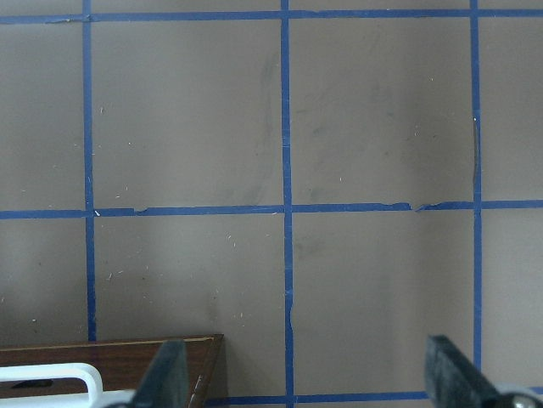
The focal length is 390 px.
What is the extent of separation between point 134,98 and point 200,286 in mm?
245

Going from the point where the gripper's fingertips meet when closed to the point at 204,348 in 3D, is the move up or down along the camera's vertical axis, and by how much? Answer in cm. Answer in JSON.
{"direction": "down", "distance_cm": 10.7}

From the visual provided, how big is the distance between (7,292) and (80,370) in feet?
0.665

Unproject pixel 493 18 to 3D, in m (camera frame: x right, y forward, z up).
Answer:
(0.275, 0.488, 0.233)

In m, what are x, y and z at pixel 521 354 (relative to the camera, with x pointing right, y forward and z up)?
(0.317, 0.499, -0.190)

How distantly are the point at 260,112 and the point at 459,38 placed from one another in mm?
264

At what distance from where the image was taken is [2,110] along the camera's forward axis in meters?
0.479

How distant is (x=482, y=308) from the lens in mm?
497

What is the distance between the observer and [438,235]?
1.620ft

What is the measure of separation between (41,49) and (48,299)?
306mm

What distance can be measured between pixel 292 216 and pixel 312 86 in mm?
162

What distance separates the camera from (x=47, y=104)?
48.0 cm

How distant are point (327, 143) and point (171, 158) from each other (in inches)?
7.58

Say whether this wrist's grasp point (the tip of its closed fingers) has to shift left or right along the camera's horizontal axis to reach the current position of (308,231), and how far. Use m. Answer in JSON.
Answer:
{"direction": "right", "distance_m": 0.032}

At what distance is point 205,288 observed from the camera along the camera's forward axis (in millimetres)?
489

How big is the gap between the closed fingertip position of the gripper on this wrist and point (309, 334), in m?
0.350

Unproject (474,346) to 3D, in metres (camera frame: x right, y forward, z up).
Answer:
(0.256, 0.497, -0.178)

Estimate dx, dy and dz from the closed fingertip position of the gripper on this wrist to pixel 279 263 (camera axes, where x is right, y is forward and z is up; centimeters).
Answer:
(-0.4, 33.0, -1.4)

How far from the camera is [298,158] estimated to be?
0.488m

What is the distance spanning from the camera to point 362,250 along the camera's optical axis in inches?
19.38

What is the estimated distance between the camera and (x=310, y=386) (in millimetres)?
494

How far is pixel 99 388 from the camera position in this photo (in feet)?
1.181
